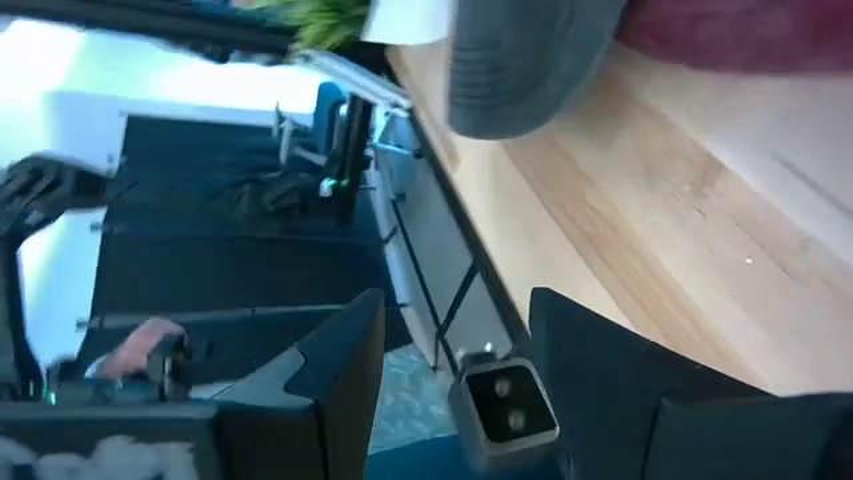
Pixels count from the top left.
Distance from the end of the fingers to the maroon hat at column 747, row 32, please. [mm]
136 mm.
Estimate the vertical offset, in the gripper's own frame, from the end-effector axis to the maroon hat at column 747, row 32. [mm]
70 mm up.
